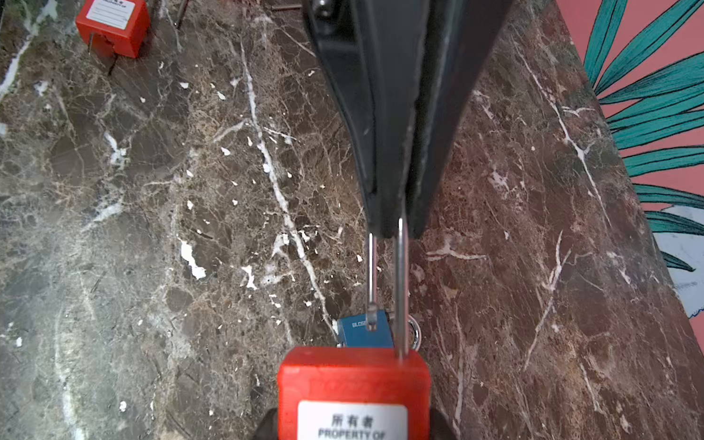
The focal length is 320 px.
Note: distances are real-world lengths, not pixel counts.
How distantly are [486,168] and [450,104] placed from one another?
32.8cm

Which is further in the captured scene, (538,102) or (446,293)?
(538,102)

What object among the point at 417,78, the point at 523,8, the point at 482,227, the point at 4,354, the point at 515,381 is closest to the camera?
the point at 417,78

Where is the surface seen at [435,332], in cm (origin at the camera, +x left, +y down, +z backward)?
(-7.5, 9.5, -28.2)

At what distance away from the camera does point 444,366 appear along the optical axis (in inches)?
10.76

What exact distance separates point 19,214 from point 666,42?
748mm

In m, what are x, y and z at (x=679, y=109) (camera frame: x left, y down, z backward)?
(-0.448, -0.140, -0.452)

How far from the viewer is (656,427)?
0.323m

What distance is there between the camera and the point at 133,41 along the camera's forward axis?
275mm

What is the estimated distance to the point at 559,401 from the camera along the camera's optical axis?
29.7 cm

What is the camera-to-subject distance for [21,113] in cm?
23.9

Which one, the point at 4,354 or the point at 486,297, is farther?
the point at 486,297

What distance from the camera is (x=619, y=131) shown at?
20.38 inches

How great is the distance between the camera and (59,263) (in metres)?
0.212

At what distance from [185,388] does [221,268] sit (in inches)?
3.16

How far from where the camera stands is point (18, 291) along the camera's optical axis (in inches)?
7.85

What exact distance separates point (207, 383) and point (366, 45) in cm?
22.3

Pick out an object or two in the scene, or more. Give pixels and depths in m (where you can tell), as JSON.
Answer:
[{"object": "red padlock", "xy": [353, 377], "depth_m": 0.078}, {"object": "thin metal shackle", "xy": [400, 284]}]
